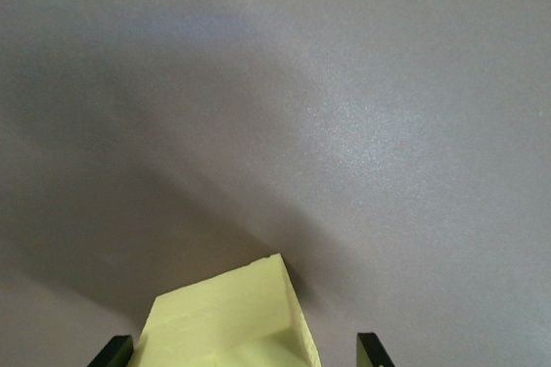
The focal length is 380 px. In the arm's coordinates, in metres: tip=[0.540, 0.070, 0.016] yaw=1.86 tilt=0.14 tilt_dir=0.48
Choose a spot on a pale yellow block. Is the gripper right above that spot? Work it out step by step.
Pale yellow block: at (220, 356)
Going straight down, the gripper lands at: (246, 339)
Gap right in the image: about -0.006 m
Gap up in the image: about 0.021 m, ignoring height (the point only appears below the landing spot because of the viewpoint)
Image right, in the arm's axes = (cos(yaw), sin(yaw)) = (cos(1.86), sin(1.86)) = (-0.285, 0.958)
Image up, in the arm's axes = (-sin(yaw), cos(yaw)) = (-0.958, -0.285)
Move = gap right * image right + gap up * image up = -0.006 * (-0.285, 0.958) + 0.021 * (-0.958, -0.285) = (-0.018, -0.012) m
Goal = tip + move = (0.540, 0.070) + (-0.018, -0.012) = (0.522, 0.058) m
Distance to move = sqrt((-0.018)^2 + (-0.012)^2) = 0.022 m
Lined up (within 0.02 m)? 0.022 >= 0.02, so no
